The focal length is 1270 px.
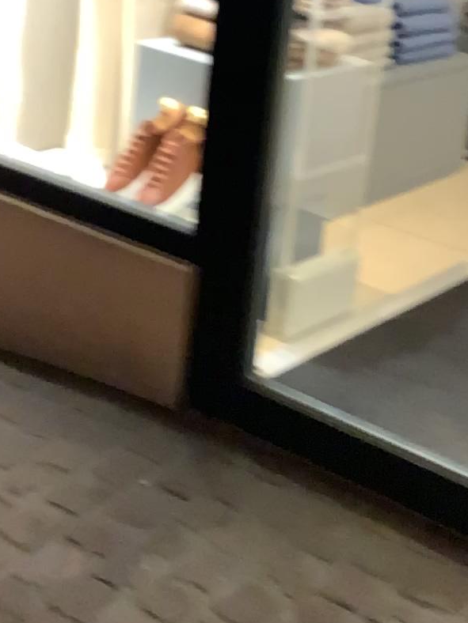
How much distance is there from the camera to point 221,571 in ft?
7.19

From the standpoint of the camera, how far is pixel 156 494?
2382 mm

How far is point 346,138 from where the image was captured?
2.96 meters

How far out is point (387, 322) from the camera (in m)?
3.30

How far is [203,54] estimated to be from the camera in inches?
120

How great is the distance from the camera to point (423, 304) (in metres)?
3.46

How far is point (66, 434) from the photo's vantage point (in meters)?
2.57
